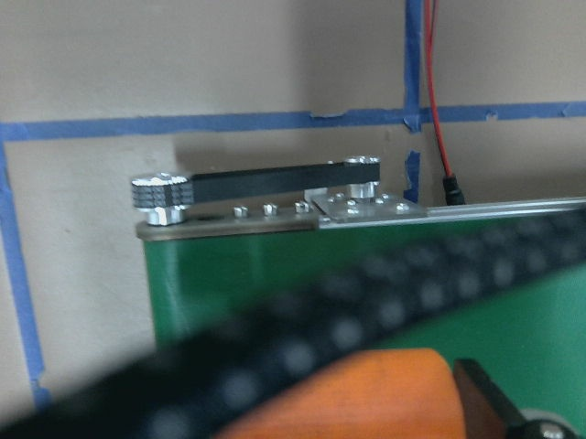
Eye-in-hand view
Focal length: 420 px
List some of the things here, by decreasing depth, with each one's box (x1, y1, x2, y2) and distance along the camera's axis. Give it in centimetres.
- red wire: [424, 0, 453, 177]; 24.8 cm
- orange plastic object: [215, 349, 465, 439]; 12.9 cm

